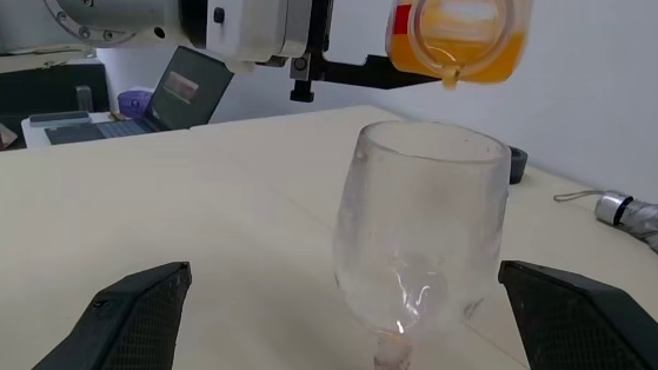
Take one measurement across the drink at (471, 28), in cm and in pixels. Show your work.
Actual size ≈ 5.3 cm
Opposite edges: (390, 17), (527, 36)
Apparent size = √((527 - 390)² + (36 - 17)²) = 138 px
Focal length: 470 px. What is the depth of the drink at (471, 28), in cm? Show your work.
Distance = focal length · actual size / apparent size = 470 · 5.3 / 138 = 18.1 cm
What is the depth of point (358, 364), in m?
0.322
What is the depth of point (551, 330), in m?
0.084
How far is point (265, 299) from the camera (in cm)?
37.9
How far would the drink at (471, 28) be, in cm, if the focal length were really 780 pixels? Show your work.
Distance = focal length · actual size / apparent size = 780 · 5.3 / 138 = 30.0 cm
